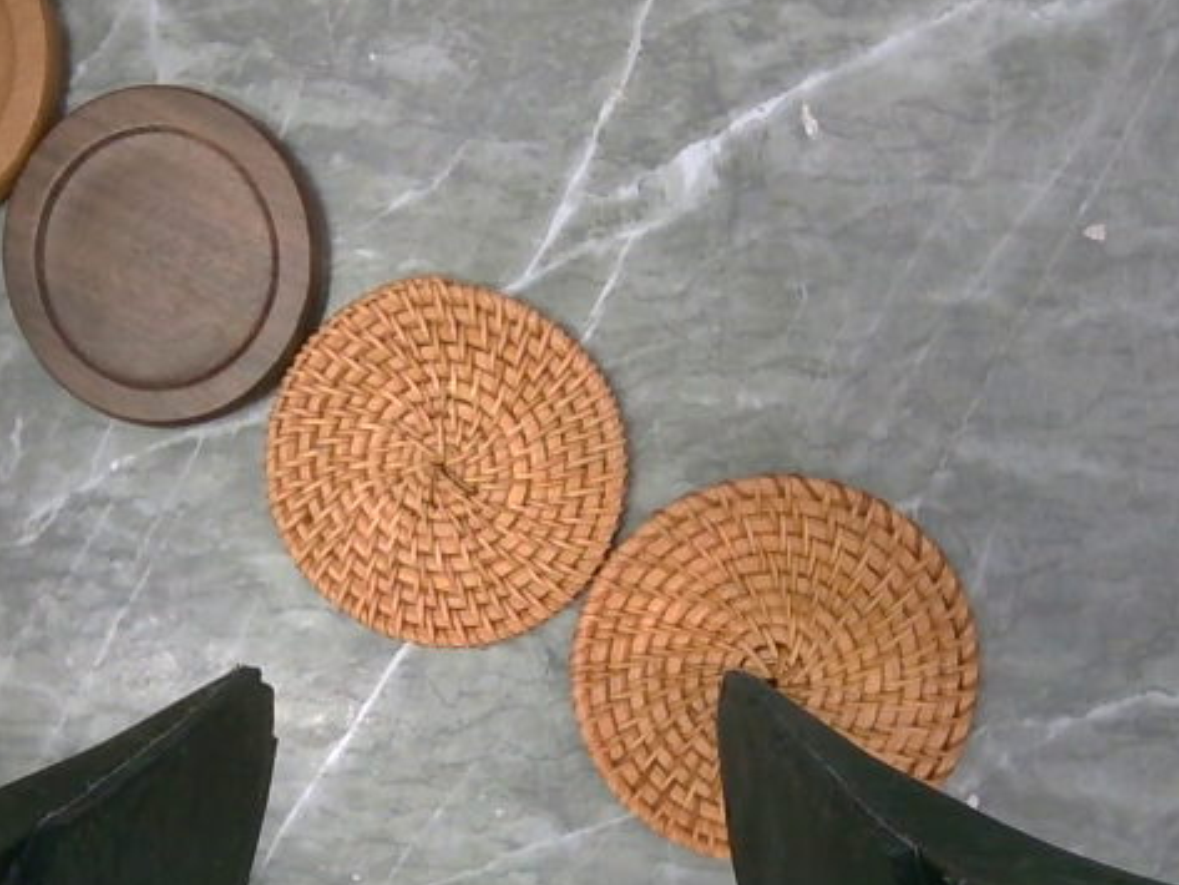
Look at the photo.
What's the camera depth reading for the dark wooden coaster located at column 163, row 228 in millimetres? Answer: roughly 263 mm
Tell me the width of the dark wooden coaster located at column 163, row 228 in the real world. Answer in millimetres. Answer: roughly 89 mm
